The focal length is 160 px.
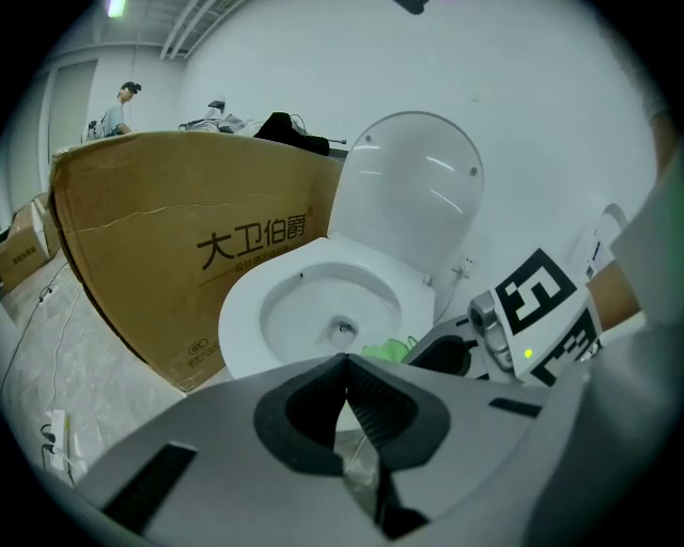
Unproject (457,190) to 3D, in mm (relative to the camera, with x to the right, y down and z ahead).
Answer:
(269, -194, 300)

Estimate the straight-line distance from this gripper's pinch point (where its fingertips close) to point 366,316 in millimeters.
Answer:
398

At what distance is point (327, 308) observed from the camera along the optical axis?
49.3 centimetres

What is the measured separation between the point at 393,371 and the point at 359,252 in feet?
1.249

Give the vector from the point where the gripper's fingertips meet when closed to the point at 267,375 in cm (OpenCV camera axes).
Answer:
(-4.6, -0.1, -3.9)

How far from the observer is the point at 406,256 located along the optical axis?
0.415m

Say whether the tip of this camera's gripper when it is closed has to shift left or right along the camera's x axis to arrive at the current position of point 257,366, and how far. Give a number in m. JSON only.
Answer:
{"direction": "left", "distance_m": 0.106}

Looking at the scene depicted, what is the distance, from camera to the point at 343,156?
565 millimetres

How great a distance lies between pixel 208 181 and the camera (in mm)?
218

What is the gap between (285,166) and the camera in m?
0.348

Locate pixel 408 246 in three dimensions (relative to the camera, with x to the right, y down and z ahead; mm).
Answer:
(177, -74, 402)

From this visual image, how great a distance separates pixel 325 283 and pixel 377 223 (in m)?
0.227

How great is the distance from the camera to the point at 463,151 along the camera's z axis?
0.260m

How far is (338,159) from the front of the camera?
1.745 feet

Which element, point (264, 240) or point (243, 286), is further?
point (264, 240)

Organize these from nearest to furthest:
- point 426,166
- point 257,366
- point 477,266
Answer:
point 257,366, point 426,166, point 477,266

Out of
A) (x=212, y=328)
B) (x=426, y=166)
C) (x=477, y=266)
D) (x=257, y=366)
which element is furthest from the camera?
(x=477, y=266)

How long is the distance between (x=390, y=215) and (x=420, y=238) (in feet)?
0.321

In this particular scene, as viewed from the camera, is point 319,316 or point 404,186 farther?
point 319,316

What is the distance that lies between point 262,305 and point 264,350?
0.273ft

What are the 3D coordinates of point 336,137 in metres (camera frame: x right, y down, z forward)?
(-0.023, -0.611, 0.589)

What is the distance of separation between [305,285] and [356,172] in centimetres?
34.1

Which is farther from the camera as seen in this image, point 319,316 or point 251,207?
point 319,316

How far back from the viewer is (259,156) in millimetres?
274

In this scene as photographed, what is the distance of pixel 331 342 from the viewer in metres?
0.507

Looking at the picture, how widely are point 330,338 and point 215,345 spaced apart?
1.189ft

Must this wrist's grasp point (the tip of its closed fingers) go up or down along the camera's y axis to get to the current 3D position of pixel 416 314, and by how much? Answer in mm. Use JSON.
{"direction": "down", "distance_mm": 30}
